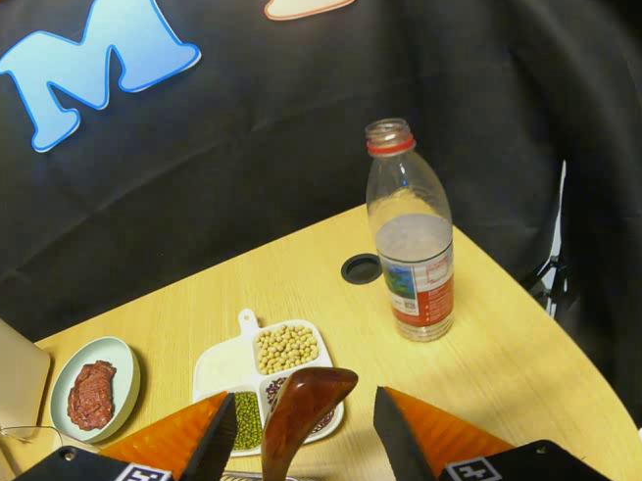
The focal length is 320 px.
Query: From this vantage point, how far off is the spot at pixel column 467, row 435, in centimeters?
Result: 8.5
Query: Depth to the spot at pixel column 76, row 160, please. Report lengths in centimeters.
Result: 40.6
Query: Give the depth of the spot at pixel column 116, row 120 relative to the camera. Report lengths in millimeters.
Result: 400
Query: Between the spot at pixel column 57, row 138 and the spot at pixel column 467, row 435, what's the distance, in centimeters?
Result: 64.8
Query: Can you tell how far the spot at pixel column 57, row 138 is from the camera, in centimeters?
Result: 37.3
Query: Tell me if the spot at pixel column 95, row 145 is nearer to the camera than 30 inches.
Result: yes
